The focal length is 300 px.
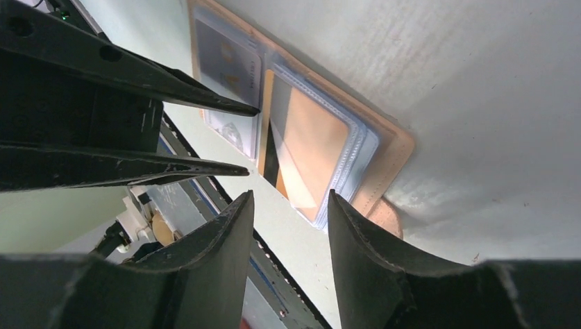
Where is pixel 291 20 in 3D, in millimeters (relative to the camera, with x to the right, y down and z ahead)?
(1, -66, 136)

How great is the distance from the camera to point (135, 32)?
28.8 centimetres

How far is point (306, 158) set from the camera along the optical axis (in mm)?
166

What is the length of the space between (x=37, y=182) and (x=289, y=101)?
12.4 centimetres

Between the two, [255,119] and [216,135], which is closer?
[255,119]

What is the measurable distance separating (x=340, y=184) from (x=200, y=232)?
0.277 ft

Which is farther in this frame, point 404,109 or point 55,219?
point 55,219

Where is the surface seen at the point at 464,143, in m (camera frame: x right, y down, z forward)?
(0.062, -0.008, 0.105)

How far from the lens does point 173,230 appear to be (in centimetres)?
77.4

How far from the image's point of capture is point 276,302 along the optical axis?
0.375m

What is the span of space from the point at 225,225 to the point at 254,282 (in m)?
0.343

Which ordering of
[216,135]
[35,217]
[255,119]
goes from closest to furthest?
[255,119] → [216,135] → [35,217]

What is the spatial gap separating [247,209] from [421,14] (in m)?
0.095

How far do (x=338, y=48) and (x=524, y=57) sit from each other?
0.065 metres

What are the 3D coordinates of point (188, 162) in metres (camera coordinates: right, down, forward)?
(-0.057, -0.001, 0.166)

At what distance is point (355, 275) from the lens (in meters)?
0.084

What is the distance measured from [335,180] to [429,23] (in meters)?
0.086

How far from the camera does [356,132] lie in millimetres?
134

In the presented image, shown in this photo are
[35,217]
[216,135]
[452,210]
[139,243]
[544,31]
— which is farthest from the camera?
[35,217]

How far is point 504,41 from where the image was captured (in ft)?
0.270

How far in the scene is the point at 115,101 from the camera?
7.00 inches

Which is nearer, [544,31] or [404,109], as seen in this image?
[544,31]

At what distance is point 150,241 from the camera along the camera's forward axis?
3.526 feet
